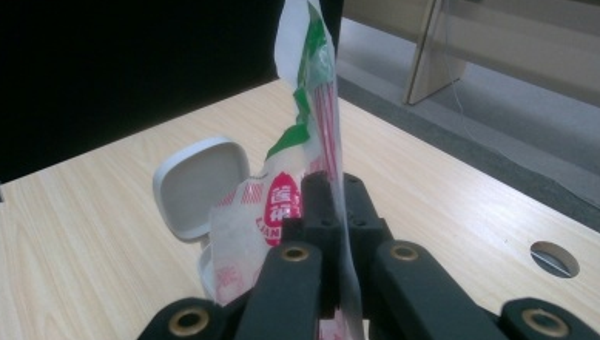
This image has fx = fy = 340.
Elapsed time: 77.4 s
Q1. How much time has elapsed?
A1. 77.4 s

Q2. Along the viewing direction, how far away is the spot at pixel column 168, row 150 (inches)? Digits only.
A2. 20.2

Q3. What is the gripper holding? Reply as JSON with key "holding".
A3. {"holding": "white bag with red and green print"}

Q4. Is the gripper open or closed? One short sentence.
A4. The gripper is closed.

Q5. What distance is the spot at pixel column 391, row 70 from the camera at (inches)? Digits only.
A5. 84.0

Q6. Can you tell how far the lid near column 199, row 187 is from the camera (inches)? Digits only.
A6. 9.8

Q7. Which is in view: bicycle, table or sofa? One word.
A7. Table

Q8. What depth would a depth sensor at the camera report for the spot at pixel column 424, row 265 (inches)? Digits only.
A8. 2.6

